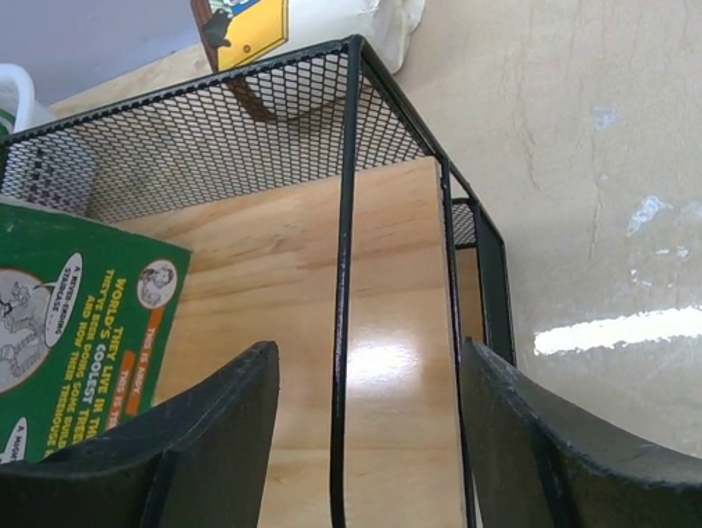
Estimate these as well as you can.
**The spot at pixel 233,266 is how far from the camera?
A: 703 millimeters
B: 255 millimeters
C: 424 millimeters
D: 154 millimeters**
B

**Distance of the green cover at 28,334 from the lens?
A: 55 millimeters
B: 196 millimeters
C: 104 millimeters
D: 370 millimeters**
B

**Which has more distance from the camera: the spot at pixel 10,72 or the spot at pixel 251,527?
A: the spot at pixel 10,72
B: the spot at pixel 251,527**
A

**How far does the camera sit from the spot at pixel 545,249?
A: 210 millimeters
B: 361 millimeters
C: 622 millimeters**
B

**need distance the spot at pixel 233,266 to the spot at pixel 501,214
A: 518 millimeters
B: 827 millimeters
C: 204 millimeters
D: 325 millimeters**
C

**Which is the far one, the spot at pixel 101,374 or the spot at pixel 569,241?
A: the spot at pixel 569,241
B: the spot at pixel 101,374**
A

